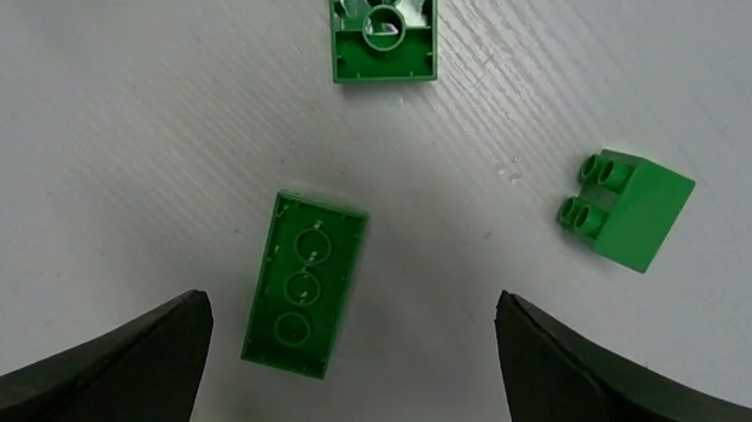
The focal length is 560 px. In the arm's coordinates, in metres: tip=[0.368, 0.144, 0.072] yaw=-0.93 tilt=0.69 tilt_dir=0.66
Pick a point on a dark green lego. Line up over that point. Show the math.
Dark green lego: at (313, 235)
Going straight down, the gripper lands at: (360, 262)
Gap right in the image ≈ -0.016 m
Gap up in the image ≈ 0.010 m
Image right, in the arm's axes = (cos(yaw), sin(yaw)) = (cos(-0.93), sin(-0.93)) = (0.598, -0.802)
Image up, in the arm's axes = (-sin(yaw), cos(yaw)) = (0.802, 0.598)
Move = gap right · image right + gap up · image up = -0.016 · (0.598, -0.802) + 0.010 · (0.802, 0.598) = (-0.002, 0.019) m
Target = tip + move = (0.368, 0.144) + (-0.002, 0.019) = (0.366, 0.163) m
Length of the move = √((-0.002)² + 0.019²) = 0.019 m
Lined up before the move (within 0.02 m)? 0.019 < 0.02, so yes
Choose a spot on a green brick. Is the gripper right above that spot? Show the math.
Green brick: at (623, 213)
Going straight down, the gripper lands at: (360, 262)
Gap right in the image ≈ 0.080 m
Gap up in the image ≈ 0.022 m
Image right, in the arm's axes = (cos(yaw), sin(yaw)) = (cos(-0.93), sin(-0.93)) = (0.598, -0.802)
Image up, in the arm's axes = (-sin(yaw), cos(yaw)) = (0.802, 0.598)
Move = gap right · image right + gap up · image up = 0.080 · (0.598, -0.802) + 0.022 · (0.802, 0.598) = (0.065, -0.051) m
Target = tip + move = (0.368, 0.144) + (0.065, -0.051) = (0.433, 0.093) m
Length of the move = √(0.065² + (-0.051)²) = 0.083 m
Lined up (within 0.02 m)? 0.083 ≥ 0.02, so no
